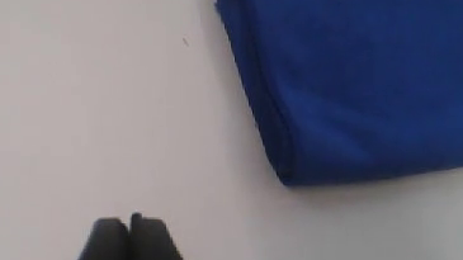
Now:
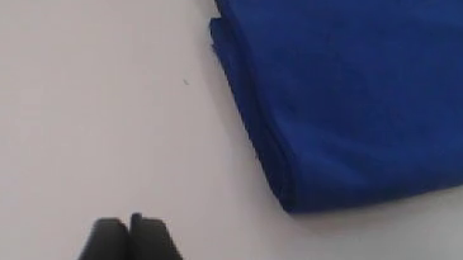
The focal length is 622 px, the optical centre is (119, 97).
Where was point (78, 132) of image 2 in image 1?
[69, 89]
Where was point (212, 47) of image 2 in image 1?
[215, 6]
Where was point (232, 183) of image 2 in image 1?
[229, 151]
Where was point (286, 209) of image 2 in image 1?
[283, 182]
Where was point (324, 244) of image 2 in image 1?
[320, 219]
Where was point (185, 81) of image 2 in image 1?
[185, 41]
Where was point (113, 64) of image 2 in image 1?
[109, 18]
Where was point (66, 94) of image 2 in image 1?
[58, 47]
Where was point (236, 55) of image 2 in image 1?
[240, 16]
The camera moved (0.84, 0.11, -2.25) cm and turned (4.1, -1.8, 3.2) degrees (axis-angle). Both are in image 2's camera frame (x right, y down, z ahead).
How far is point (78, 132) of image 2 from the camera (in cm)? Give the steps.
In image 1: (69, 89)
Lens distortion: small
Without the rotation = (69, 89) rotated by (-4.1, 1.8, -3.2) degrees = (89, 136)
Parallax in x = 89 − 78 = 11 px
Pixels from centre = 89 − 119 = -30 px
Depth = (focal length × move right − pixels from centre × move ahead) ÷ parallax = (622 × 0.84 − (-30) × (-2.25)) ÷ 11 = (522.48 − 67.5) ÷ 11 = 454.98 ÷ 11 = 41.4 cm
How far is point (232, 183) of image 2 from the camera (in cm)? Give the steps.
In image 1: (229, 151)
Lens distortion: small
Without the rotation = (229, 151) rotated by (-4.1, 1.8, -3.2) degrees = (254, 190)
Parallax in x = 254 − 232 = 22 px
Pixels from centre = 254 − 119 = 135 px
Depth = (focal length × move right − pixels from centre × move ahead) ÷ parallax = (622 × 0.84 − 135 × (-2.25)) ÷ 22 = (522.48 − (-303.75)) ÷ 22 = 826.23 ÷ 22 = 37.6 cm
